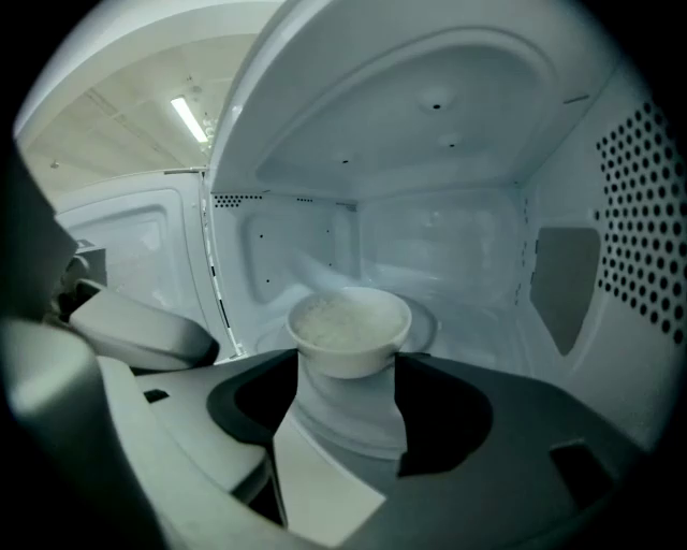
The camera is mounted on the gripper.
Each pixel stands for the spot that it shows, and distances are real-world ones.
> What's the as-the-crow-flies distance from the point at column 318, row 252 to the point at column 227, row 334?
about 0.184 m
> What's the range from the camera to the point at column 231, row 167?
about 0.094 m
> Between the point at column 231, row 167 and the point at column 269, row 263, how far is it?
about 0.133 m
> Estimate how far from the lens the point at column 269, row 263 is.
about 0.208 m
